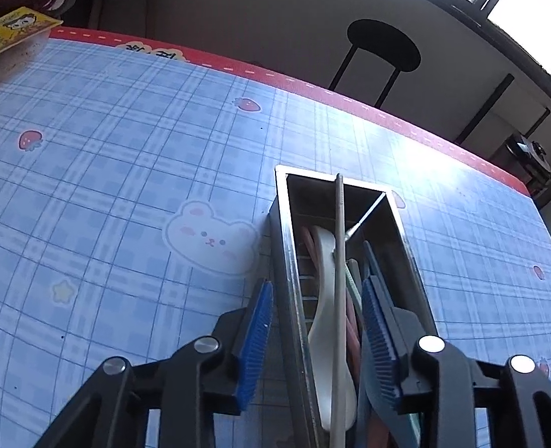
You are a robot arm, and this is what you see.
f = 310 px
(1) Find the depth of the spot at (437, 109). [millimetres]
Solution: Its depth is about 1126mm.
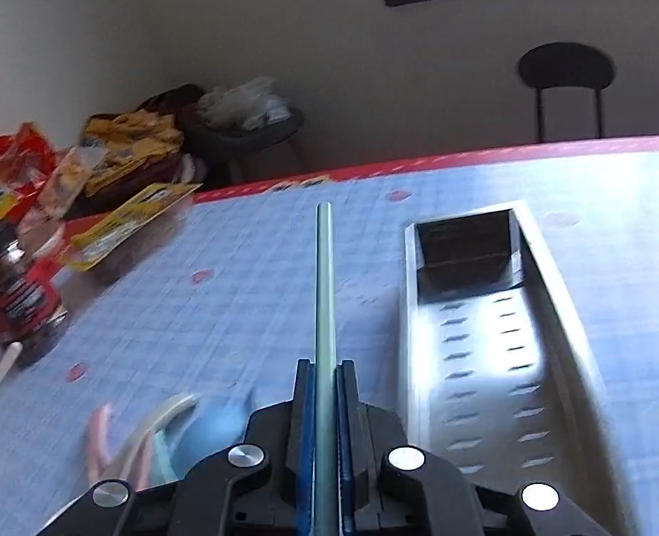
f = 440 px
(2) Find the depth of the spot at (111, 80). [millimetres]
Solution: Its depth is about 1080mm.
